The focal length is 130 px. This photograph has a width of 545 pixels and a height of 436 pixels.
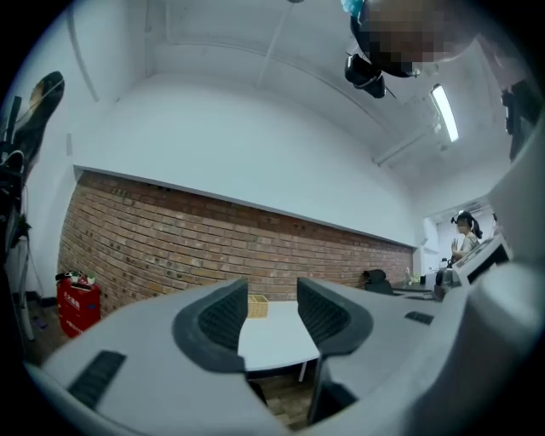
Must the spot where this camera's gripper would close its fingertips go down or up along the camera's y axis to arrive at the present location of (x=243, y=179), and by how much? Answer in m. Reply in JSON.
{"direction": "up", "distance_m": 0.325}

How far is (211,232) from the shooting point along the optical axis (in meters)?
0.856

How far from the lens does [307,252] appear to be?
3.521 feet

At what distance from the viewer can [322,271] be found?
1.077 metres

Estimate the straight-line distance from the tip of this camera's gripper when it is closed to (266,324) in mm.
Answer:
675

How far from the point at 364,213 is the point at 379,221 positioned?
0.354m

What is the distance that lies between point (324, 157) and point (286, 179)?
2.104 ft

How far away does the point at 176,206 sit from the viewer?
0.807m

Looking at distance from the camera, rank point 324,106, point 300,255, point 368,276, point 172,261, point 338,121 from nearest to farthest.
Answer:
point 172,261 < point 300,255 < point 368,276 < point 324,106 < point 338,121

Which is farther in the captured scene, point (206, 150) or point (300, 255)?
point (300, 255)

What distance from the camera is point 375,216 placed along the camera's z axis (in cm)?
139.8

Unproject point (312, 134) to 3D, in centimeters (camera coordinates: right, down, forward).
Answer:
(47.5, -98.7, 133.3)

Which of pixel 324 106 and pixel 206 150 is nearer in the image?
pixel 206 150

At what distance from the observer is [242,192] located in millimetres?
855

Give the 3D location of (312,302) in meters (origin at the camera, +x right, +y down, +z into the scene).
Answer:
(0.027, 0.058, 0.076)

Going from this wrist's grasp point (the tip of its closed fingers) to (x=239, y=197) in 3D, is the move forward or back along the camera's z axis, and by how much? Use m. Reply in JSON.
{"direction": "forward", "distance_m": 0.730}

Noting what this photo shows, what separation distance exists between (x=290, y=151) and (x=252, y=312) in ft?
4.175

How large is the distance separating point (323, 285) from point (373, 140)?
9.253 ft

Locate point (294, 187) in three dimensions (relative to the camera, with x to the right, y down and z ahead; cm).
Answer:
(17.3, -24.0, 102.1)

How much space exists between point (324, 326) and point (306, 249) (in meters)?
1.068

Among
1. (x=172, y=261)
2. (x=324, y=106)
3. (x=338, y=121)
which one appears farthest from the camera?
(x=338, y=121)

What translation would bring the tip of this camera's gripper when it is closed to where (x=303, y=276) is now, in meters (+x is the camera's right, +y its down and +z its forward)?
(0.248, 0.441, 0.893)

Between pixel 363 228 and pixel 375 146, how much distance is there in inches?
72.58

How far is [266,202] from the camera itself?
0.900 m

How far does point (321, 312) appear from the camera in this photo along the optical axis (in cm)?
6.5

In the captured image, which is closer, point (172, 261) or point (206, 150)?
point (172, 261)

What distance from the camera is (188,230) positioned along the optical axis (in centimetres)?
80.1
